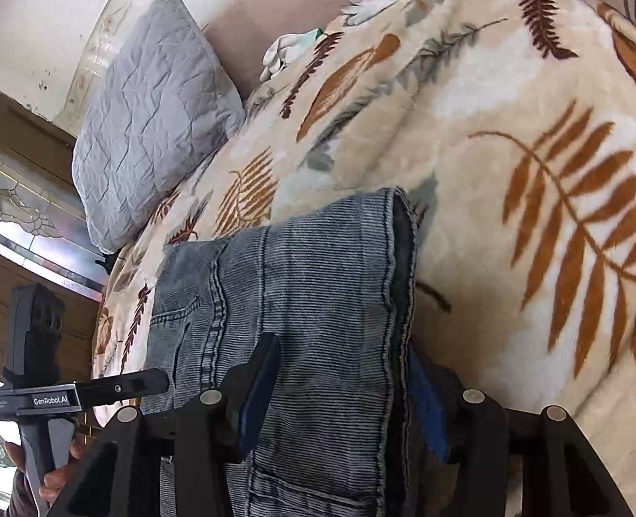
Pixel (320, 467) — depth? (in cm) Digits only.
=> 9.9
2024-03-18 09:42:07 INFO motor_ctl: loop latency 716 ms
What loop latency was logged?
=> The logged loop latency was 716 ms.
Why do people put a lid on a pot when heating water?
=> A lid traps heat and steam, so the water boils sooner.
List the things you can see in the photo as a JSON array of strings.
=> ["grey-blue ribbed garment", "leaf-patterned blanket", "grey quilted pillow", "black gripper with blue pads", "second black gripper device", "hand"]
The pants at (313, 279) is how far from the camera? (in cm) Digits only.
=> 14.0
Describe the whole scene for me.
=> A grey-blue ribbed garment lies folded on a cream blanket printed with brown and grey leaves, with the jaws of a black gripper on either side of its edge. A grey quilted pillow rests farther back. At the left, a hand holds another black device with a label on it.
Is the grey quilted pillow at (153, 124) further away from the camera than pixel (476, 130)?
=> Yes.
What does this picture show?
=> A gripper with black and blue jaws is at a piece of grey-blue ribbed clothing on a leaf-patterned blanket.
